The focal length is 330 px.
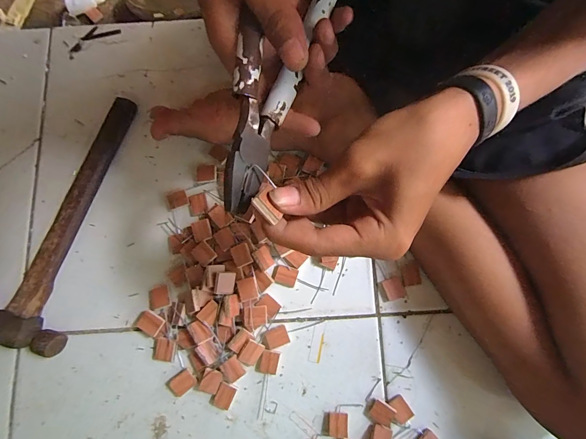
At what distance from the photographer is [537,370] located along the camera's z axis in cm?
26.1

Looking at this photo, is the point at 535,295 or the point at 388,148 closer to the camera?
the point at 388,148

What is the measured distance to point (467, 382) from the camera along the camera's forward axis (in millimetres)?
334

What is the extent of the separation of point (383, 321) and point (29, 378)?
39.1cm

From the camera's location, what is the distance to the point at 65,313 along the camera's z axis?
374 millimetres

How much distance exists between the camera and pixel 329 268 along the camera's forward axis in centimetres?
36.7

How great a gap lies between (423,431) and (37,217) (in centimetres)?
49.8

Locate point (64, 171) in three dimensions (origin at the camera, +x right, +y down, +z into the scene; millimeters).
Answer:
(-276, -57, 417)

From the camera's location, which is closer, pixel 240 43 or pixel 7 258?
pixel 240 43

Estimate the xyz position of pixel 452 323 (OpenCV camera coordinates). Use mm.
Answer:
(176, 115, 343)

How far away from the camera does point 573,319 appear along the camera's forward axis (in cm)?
25.0

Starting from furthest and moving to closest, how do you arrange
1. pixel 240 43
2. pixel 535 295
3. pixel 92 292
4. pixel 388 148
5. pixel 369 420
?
pixel 92 292 > pixel 369 420 > pixel 535 295 > pixel 240 43 > pixel 388 148

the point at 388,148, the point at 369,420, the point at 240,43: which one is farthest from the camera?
the point at 369,420

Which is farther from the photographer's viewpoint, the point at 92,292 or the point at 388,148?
the point at 92,292

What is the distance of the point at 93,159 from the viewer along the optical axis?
0.399m

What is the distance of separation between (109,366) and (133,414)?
0.058 m

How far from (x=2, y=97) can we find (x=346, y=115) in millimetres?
461

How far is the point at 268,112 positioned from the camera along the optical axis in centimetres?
22.1

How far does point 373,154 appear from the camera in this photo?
18.1 centimetres

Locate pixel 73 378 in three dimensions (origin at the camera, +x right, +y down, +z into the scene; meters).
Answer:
(-0.236, 0.173, 0.357)

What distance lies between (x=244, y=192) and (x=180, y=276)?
202mm

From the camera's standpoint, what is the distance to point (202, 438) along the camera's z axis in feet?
1.099

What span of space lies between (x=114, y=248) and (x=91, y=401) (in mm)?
166
